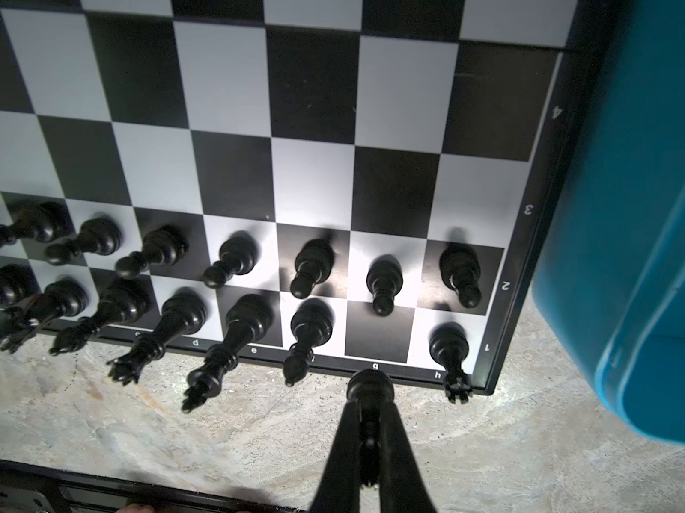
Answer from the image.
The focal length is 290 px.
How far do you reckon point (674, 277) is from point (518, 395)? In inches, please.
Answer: About 4.8 inches
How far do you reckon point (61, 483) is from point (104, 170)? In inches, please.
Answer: About 11.9 inches
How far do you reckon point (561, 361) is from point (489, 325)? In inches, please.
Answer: About 2.4 inches
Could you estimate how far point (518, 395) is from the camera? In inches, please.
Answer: About 6.3 inches
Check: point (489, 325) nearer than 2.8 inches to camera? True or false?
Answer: False
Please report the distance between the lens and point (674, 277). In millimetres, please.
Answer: About 64 millimetres
